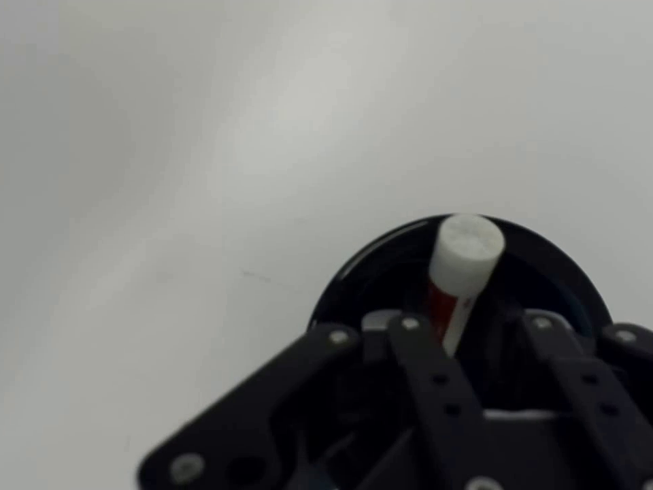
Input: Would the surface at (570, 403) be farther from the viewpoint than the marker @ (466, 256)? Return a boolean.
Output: false
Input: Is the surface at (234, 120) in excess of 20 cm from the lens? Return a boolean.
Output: true
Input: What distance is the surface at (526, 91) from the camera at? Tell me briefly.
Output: The estimated depth of the surface at (526, 91) from the camera is 24.7 cm.
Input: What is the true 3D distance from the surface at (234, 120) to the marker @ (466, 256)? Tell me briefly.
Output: The vector from the surface at (234, 120) to the marker @ (466, 256) has a length of 15.0 cm.
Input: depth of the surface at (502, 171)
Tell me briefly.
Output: The surface at (502, 171) sits 24.6 cm from the camera.
